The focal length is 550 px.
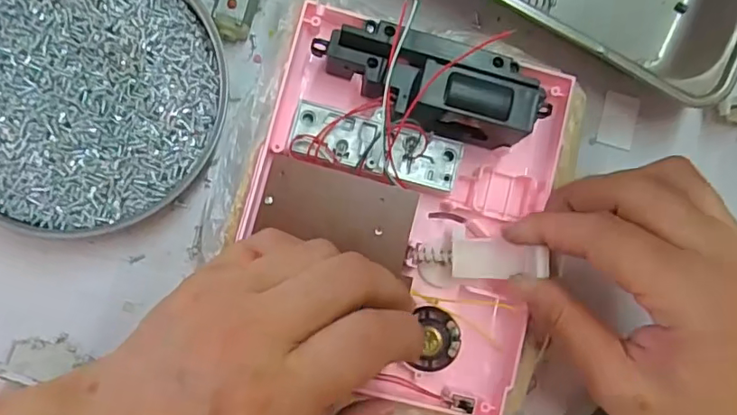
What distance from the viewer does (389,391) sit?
0.798 ft

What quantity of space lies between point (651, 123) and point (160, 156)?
0.261 m

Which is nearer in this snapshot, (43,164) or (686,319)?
(686,319)

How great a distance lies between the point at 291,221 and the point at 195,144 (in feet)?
0.201

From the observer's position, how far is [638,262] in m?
0.189

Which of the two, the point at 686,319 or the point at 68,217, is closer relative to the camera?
the point at 686,319

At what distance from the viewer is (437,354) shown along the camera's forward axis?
0.241 metres

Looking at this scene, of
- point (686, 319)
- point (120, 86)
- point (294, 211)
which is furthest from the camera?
point (120, 86)

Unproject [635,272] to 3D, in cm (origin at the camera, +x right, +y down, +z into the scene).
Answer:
(9.2, 2.3, 18.9)

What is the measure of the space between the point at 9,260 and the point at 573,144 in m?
0.274

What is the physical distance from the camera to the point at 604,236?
197 mm

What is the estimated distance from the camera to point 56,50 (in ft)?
0.847

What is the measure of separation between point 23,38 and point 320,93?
14.0 centimetres

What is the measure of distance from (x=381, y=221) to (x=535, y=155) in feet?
0.266

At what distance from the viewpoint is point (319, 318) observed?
18.6 centimetres

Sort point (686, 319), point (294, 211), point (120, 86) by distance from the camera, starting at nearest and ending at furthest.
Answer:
point (686, 319)
point (294, 211)
point (120, 86)

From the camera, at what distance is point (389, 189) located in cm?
24.6

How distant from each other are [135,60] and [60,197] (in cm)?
7.3

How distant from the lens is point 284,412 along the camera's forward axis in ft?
0.576

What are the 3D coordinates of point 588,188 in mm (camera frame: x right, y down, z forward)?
(89, -8, 222)

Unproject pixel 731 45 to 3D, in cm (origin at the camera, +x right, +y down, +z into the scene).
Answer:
(18.2, -8.1, 27.4)

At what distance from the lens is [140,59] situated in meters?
0.263

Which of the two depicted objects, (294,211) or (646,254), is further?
(294,211)
